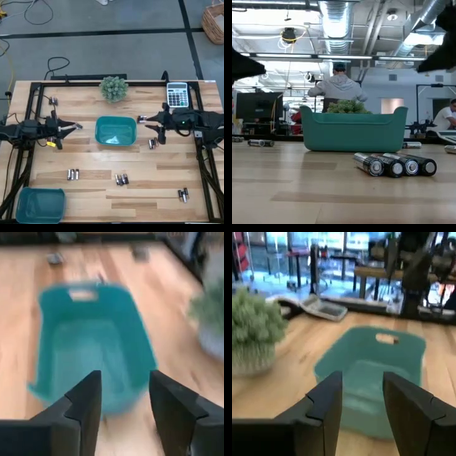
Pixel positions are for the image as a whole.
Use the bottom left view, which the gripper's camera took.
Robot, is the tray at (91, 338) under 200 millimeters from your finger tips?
No

